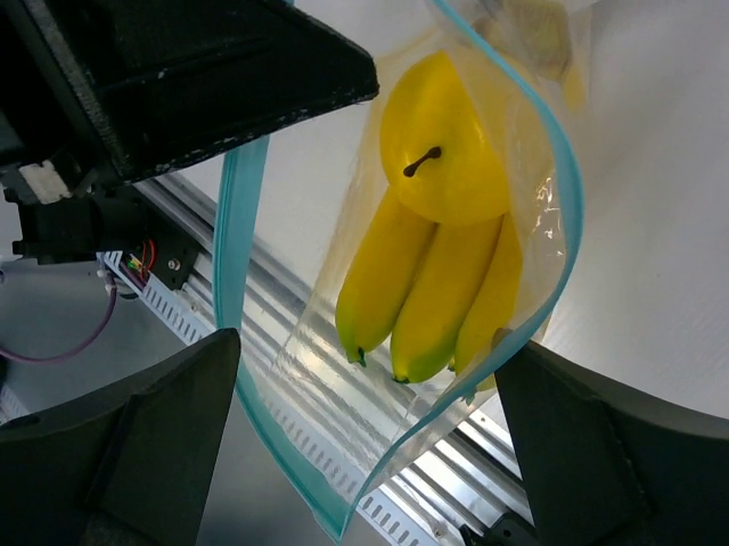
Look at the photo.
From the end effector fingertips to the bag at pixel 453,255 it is 10.7 cm.
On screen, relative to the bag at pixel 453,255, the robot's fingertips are lower.
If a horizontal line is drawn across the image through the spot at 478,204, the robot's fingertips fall below it.
